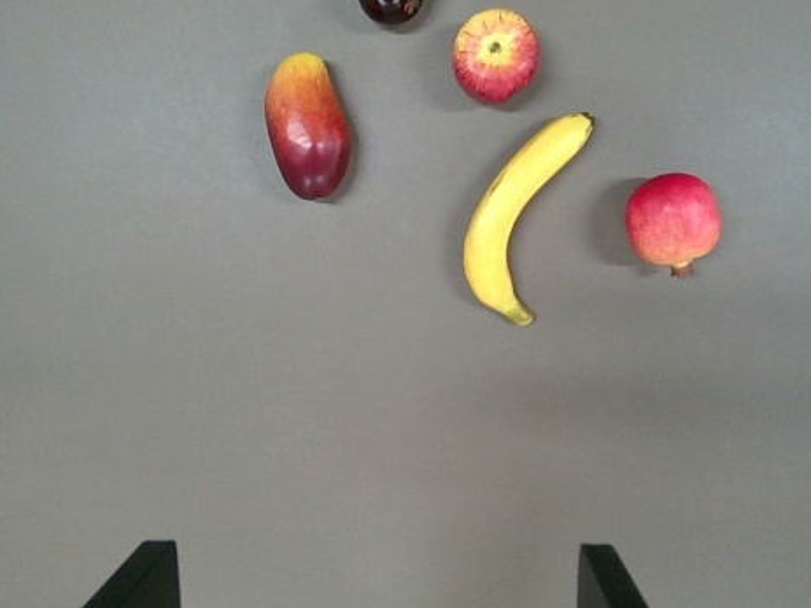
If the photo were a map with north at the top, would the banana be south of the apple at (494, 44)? yes
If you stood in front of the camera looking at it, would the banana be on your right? no
